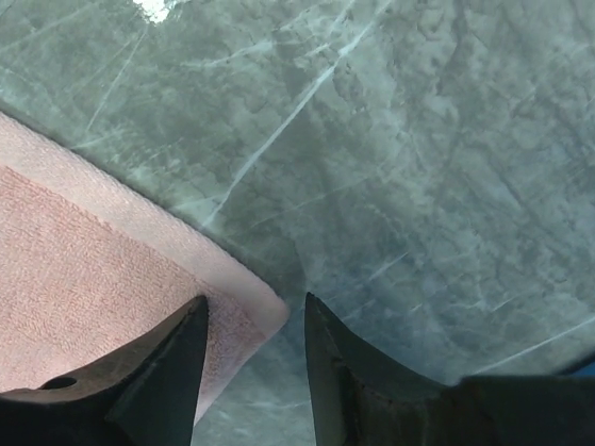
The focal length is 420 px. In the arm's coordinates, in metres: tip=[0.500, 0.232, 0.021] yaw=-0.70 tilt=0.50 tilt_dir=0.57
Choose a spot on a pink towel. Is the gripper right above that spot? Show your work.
Pink towel: at (51, 265)
Going straight down, the gripper lands at: (253, 298)
Offset right in the picture ≈ -0.066 m
Offset up in the picture ≈ 0.018 m
Picture right, in the arm's axes = (cos(yaw), sin(yaw)) = (cos(-0.70), sin(-0.70)) = (0.765, -0.644)
Picture up, in the arm's axes = (-sin(yaw), cos(yaw)) = (0.644, 0.765)
Move = offset right · picture right + offset up · picture up = -0.066 · (0.765, -0.644) + 0.018 · (0.644, 0.765) = (-0.039, 0.056) m
Target = tip + move = (0.500, 0.232) + (-0.039, 0.056) = (0.461, 0.288) m
Distance to move = √((-0.039)² + 0.056²) = 0.068 m
Lined up (within 0.02 m)? 0.068 ≥ 0.02, so no
